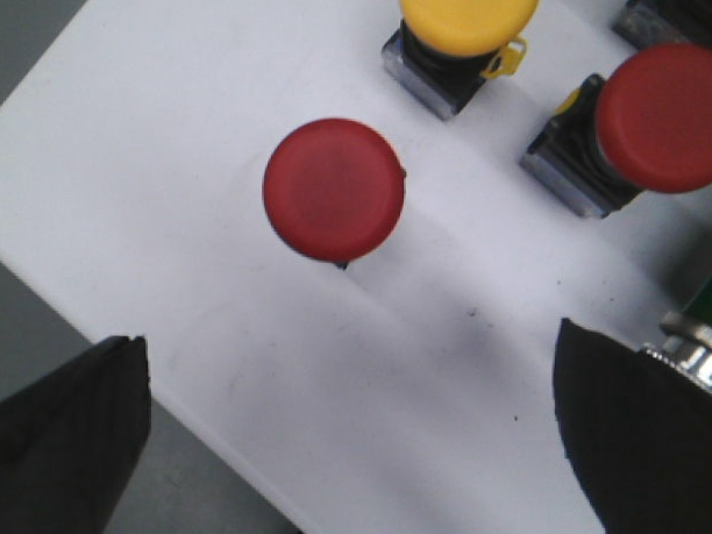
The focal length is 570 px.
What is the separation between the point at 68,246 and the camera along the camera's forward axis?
22.6cm

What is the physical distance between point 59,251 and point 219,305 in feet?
0.219

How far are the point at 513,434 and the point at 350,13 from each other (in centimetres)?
17.4

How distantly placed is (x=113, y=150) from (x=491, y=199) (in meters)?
0.150

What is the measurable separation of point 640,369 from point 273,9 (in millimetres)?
196

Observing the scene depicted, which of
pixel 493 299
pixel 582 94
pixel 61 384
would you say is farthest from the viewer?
pixel 493 299

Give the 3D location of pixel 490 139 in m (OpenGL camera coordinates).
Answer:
(0.052, 0.050, -0.220)

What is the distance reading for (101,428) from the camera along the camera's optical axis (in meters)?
0.084

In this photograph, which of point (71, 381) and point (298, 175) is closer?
point (71, 381)

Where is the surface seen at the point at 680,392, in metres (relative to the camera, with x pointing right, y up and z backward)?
(0.042, -0.016, -0.076)

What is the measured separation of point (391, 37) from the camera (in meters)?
0.205

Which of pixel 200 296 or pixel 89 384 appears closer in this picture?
pixel 89 384

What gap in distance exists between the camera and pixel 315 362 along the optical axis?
0.224 meters

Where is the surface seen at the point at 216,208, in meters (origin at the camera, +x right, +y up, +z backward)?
(-0.055, 0.023, -0.224)

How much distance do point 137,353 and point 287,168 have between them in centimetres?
6.9

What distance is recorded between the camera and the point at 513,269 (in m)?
0.220

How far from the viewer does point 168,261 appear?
225mm

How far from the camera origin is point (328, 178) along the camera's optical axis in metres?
0.149

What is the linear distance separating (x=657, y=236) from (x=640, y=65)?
93mm

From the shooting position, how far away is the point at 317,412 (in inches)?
8.81

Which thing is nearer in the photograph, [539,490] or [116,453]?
[116,453]

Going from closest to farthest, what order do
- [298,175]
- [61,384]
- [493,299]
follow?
[61,384]
[298,175]
[493,299]

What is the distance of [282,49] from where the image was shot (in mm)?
222
